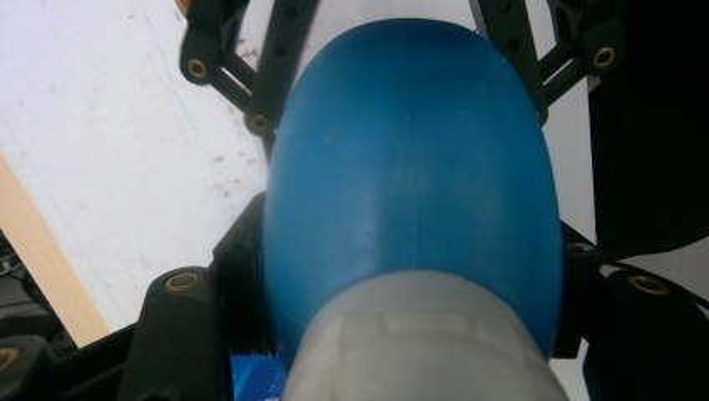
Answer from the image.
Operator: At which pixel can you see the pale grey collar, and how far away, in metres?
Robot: (418,333), 0.05 metres
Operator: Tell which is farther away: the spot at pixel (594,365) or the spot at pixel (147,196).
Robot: The spot at pixel (147,196).
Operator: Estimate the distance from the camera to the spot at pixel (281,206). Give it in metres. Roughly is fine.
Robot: 0.07 metres.
